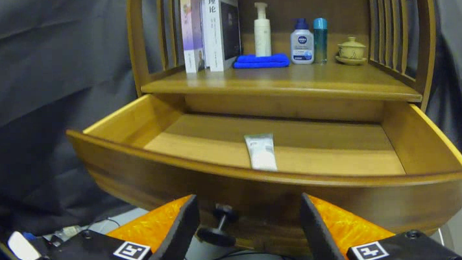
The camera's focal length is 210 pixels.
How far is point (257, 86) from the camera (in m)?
0.341
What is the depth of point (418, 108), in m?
0.259
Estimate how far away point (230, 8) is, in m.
0.491
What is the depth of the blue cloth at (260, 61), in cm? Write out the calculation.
Real span ≈ 13.1 cm
Edge pixels: (235, 62), (288, 60)
Apparent span = √((288 − 235)² + (62 − 60)²) = 53 px
Distance = focal length × real span / apparent span = 210 × 13.1 / 53 = 51.9 cm
